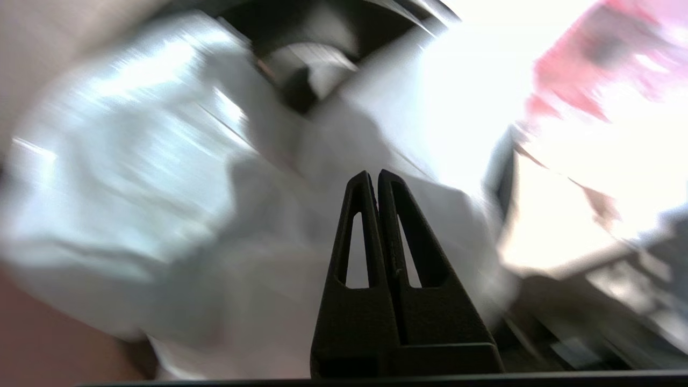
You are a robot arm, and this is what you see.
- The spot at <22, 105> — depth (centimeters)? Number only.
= 43.8
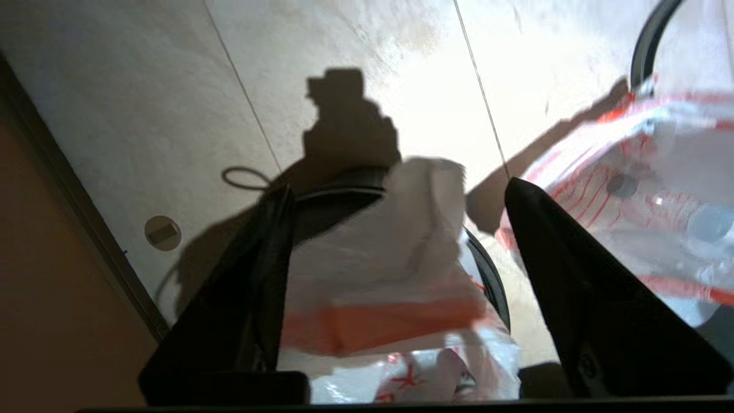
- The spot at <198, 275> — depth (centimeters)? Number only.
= 63.1
